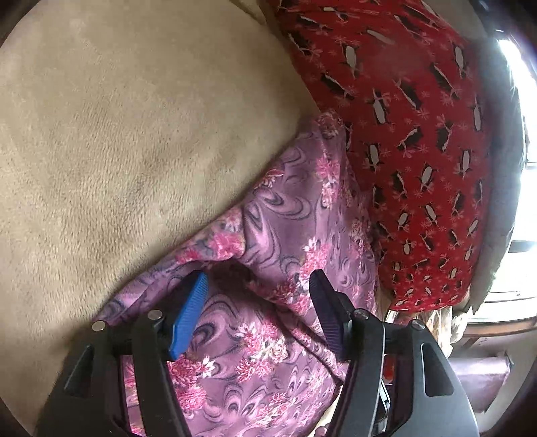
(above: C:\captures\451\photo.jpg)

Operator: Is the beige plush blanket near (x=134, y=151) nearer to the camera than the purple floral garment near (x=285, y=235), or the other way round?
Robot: the beige plush blanket
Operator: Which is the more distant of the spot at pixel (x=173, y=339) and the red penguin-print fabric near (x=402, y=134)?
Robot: the red penguin-print fabric near (x=402, y=134)
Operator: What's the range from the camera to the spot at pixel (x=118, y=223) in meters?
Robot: about 0.088 m
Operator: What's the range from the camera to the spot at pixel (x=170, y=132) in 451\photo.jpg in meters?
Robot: about 0.108 m
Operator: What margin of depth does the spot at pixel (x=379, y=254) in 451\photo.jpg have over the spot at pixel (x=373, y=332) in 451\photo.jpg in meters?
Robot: about 0.312 m
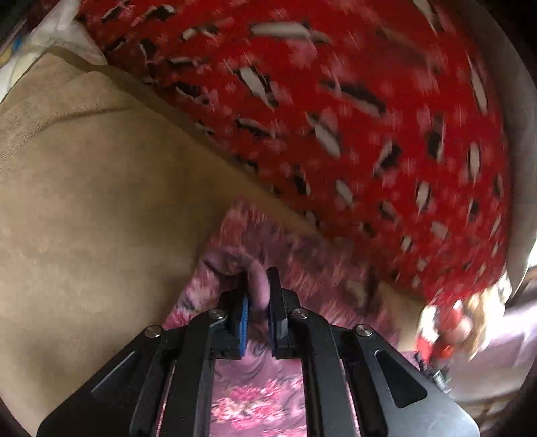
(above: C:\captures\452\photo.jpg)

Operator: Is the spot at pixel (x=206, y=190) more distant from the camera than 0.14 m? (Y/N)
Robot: Y
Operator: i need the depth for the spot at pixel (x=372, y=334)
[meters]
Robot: about 0.066 m
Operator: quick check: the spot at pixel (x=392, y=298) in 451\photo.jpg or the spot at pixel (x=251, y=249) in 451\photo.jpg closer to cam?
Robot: the spot at pixel (x=251, y=249) in 451\photo.jpg
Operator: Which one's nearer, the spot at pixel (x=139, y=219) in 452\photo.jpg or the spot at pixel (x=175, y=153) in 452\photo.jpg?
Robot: the spot at pixel (x=139, y=219) in 452\photo.jpg
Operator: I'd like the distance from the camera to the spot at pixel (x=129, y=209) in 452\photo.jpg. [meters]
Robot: about 0.136 m
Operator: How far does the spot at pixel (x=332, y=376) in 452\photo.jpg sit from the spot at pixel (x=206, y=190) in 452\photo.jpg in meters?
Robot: about 0.166 m
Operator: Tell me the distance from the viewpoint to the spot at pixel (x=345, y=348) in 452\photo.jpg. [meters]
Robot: about 0.068 m
